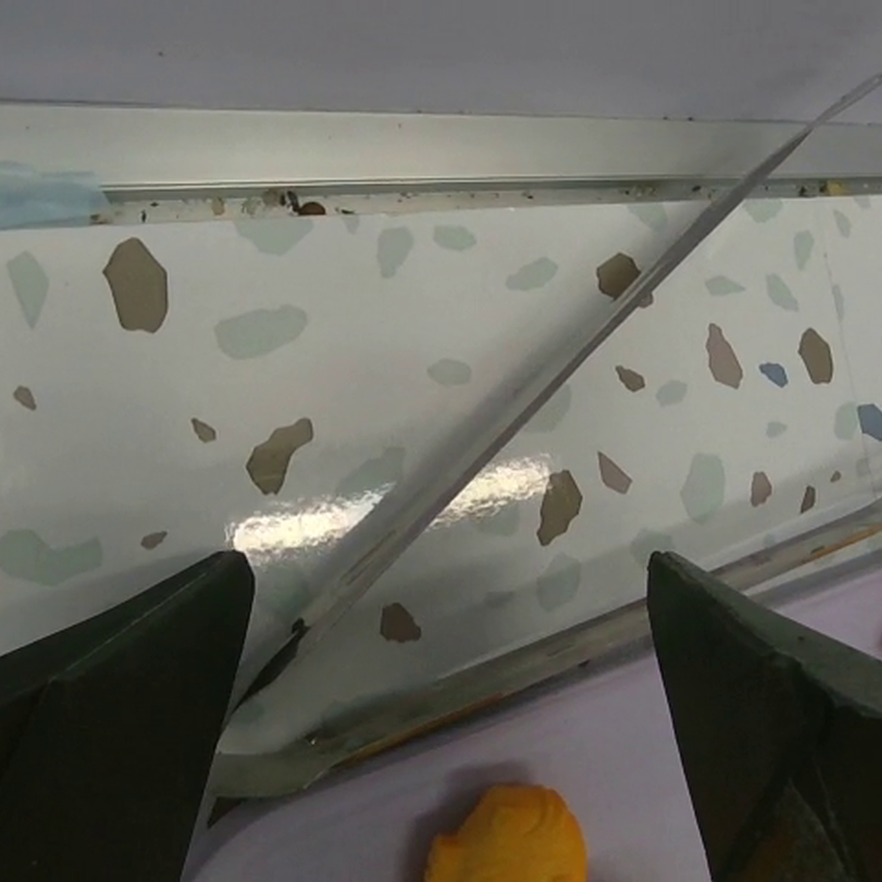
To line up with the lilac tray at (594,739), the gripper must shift right.
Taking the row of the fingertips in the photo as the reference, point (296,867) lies below it.
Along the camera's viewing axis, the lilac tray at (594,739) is 7 inches out.
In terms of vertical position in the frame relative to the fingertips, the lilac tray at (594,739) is further down.
